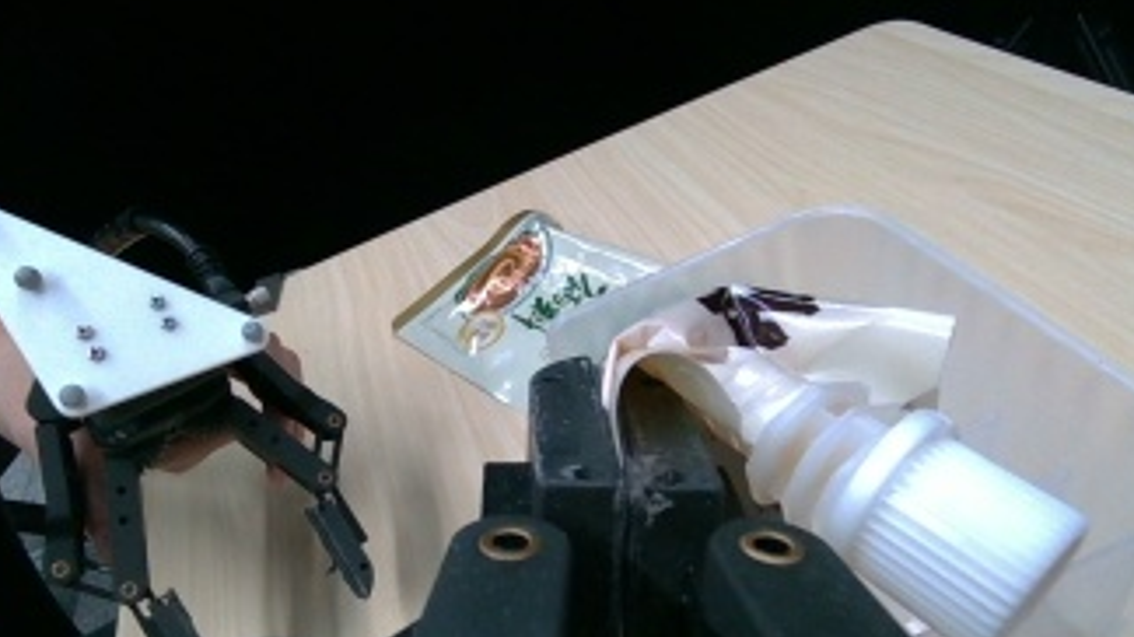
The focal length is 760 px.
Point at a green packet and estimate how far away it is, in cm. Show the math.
Pixel: (540, 267)
Opposite edges: (453, 368), (579, 237)
Apparent span = sqrt((579 - 453)^2 + (368 - 237)^2) = 182 px
True span: about 10.5 cm
Distance from the camera = focal length * true span / apparent span = 760 * 10.5 / 182 = 43.8 cm
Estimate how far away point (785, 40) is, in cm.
102.2
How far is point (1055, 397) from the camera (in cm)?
21.5
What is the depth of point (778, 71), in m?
0.57
